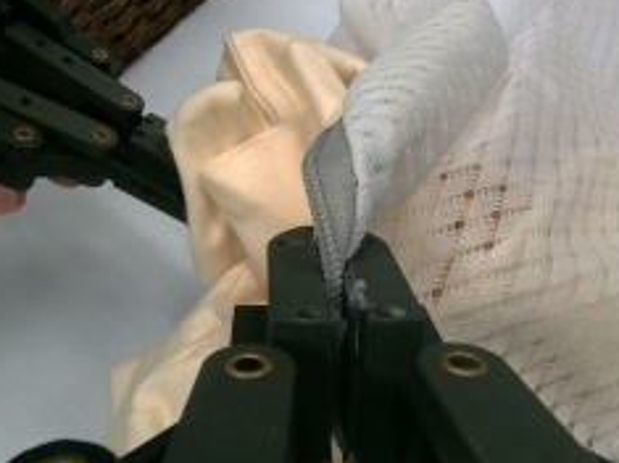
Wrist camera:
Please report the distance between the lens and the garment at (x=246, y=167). ~163 mm
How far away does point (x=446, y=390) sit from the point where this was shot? ~68 mm
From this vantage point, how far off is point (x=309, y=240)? ~112 mm
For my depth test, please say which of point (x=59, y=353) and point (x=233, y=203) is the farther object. Point (x=59, y=353)
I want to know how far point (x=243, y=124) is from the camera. ~177 mm
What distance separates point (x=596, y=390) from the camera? ~172 mm
